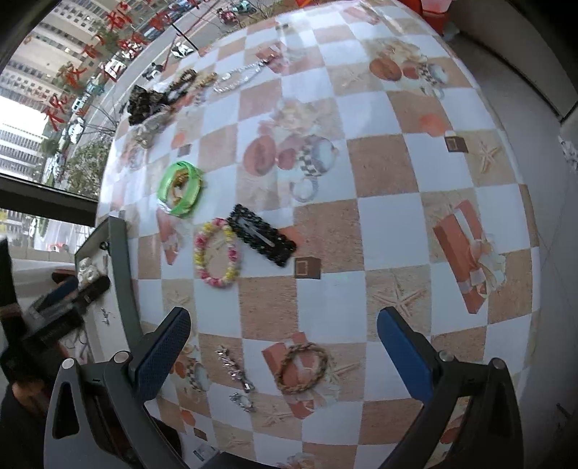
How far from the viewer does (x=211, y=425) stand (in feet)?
0.742

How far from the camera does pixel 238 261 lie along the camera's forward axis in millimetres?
232

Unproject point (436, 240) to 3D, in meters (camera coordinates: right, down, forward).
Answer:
(0.139, -0.005, 0.168)

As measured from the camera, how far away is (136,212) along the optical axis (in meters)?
0.316

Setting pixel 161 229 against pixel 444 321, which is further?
pixel 161 229

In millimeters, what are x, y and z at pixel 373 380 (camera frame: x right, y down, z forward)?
(87, 129, 172)

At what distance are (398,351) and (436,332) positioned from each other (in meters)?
0.129

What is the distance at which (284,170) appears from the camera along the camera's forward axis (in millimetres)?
228

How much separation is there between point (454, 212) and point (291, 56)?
31.0 cm

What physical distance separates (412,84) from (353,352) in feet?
1.020

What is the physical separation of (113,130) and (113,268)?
13.614 feet

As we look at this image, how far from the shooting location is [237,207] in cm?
23.5

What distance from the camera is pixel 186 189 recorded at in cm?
25.3

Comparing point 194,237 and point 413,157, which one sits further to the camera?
point 194,237

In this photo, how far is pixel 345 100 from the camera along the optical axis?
211 millimetres

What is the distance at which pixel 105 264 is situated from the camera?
1.088 feet

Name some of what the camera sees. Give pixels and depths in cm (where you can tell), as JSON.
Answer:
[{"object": "black barrette", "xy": [262, 240], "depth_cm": 22.1}, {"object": "green bangle", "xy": [181, 189]}, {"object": "braided bracelet", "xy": [302, 368]}, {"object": "silver hairpin", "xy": [235, 368], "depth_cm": 21.8}, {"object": "small chain", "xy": [106, 316]}]

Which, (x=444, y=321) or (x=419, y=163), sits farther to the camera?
(x=419, y=163)
